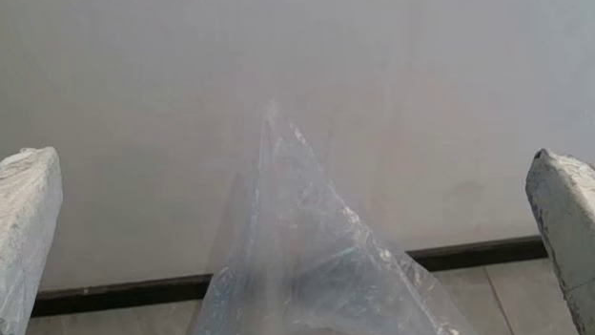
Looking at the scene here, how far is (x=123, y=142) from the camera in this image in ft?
2.19

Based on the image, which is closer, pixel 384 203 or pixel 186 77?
pixel 186 77

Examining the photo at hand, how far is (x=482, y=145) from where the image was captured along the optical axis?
76.1 centimetres

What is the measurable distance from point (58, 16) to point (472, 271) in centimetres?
67.5

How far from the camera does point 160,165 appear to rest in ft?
2.30

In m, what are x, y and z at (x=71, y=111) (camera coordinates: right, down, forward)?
(-0.235, -0.058, 0.623)

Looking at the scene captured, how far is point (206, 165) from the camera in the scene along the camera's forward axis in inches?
28.12

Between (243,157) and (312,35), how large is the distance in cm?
17.4

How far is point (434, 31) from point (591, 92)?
225 mm

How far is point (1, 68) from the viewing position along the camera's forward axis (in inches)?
22.48

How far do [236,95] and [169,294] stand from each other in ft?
1.21

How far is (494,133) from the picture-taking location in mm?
750

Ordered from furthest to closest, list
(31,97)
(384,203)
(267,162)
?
1. (384,203)
2. (31,97)
3. (267,162)

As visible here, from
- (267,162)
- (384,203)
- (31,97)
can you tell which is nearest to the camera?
(267,162)

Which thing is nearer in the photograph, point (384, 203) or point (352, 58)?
point (352, 58)

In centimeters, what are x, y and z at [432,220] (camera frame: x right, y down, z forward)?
(18.3, 7.4, 85.8)

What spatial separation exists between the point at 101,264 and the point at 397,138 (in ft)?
1.40

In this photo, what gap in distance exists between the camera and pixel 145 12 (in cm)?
55.8

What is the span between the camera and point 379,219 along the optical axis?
0.84 metres

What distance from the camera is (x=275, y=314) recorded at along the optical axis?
0.59m

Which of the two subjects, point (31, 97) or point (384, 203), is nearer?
point (31, 97)

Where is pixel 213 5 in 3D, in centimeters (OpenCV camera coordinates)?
(-7.8, -14.7, 56.3)

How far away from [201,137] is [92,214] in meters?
0.18
